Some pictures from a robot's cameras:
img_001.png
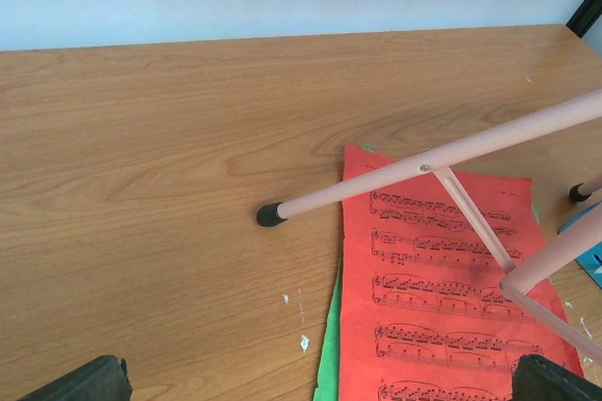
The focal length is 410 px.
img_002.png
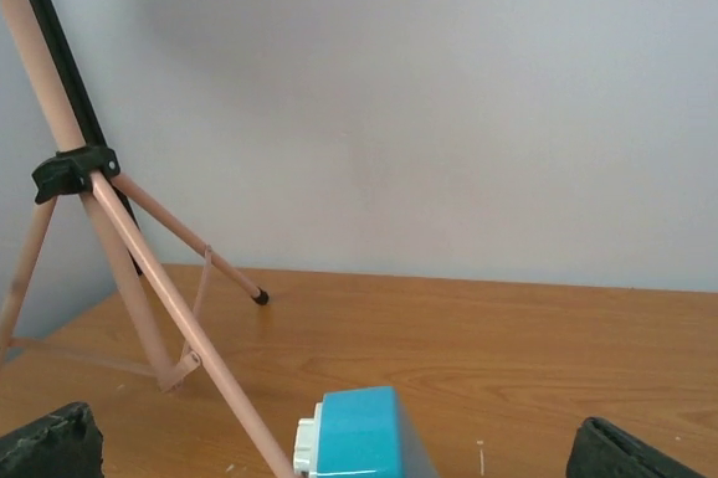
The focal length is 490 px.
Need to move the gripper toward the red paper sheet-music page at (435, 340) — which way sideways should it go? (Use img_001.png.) right
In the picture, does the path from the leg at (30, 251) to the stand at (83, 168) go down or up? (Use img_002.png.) up
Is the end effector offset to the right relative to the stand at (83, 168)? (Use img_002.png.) yes
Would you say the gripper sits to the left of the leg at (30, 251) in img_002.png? no
